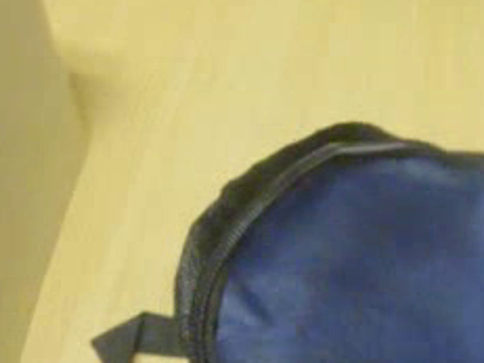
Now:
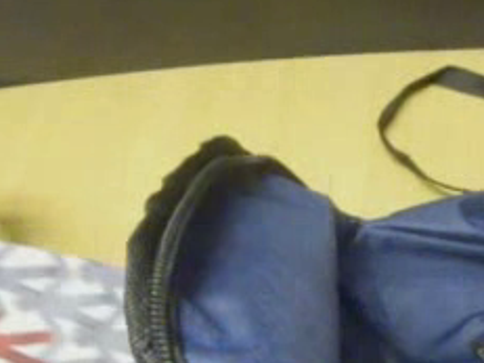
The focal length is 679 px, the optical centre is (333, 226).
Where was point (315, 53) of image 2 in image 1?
out of view
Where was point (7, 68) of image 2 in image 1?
out of view
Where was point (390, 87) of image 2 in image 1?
out of view
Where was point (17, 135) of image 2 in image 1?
out of view
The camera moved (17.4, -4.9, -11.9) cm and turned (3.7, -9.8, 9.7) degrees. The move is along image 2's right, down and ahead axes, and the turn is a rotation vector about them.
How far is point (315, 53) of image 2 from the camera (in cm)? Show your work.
Match in image 1: out of view, so can't triangulate
Depth by eye ≈ 62.2 cm
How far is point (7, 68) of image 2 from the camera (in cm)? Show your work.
Match in image 1: out of view, so can't triangulate
Depth by eye ≈ 65.9 cm
